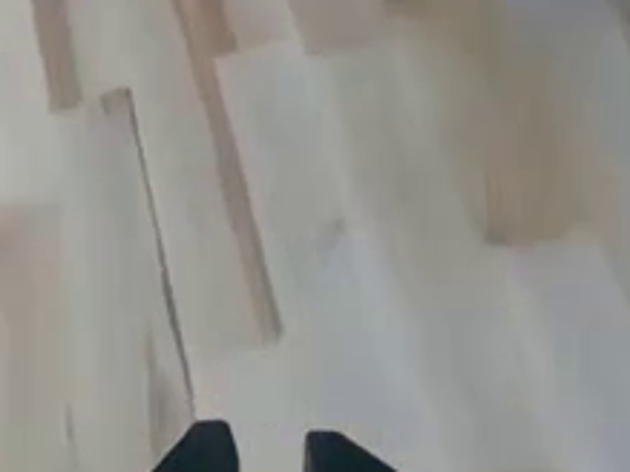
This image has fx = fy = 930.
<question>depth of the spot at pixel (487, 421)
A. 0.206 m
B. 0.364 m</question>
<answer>B.</answer>
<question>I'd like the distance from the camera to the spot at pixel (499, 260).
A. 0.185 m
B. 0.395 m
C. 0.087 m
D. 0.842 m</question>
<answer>B.</answer>
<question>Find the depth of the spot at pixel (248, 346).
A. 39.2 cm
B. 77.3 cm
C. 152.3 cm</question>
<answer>A.</answer>
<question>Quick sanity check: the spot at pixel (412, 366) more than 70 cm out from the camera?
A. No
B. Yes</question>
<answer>A.</answer>
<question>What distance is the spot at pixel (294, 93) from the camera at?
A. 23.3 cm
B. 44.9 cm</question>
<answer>B.</answer>
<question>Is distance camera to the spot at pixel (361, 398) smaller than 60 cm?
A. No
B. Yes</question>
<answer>B.</answer>
